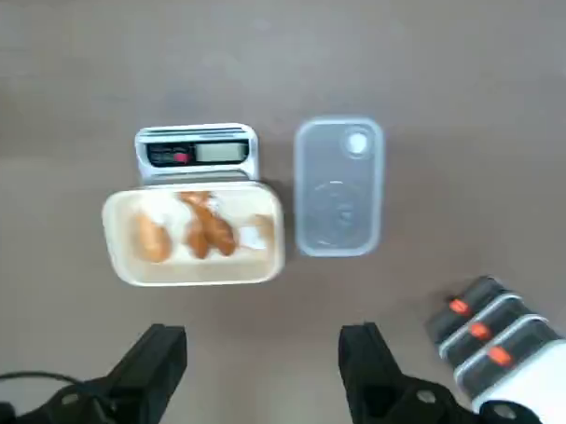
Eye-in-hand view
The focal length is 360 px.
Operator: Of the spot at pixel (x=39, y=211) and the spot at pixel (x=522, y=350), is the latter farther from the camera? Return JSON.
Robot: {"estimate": false}
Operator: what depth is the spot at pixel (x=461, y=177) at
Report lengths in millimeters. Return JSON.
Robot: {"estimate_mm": 478}
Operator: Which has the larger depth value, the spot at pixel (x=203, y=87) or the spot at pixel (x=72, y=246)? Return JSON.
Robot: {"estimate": "spot at pixel (x=72, y=246)"}
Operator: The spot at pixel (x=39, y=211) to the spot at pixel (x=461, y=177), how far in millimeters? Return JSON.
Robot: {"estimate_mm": 583}
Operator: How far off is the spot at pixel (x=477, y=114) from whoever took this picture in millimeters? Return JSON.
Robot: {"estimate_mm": 452}
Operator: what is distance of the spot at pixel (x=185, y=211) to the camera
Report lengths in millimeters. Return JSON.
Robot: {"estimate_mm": 456}
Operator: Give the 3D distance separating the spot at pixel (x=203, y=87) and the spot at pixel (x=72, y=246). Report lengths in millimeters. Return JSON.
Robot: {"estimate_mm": 301}
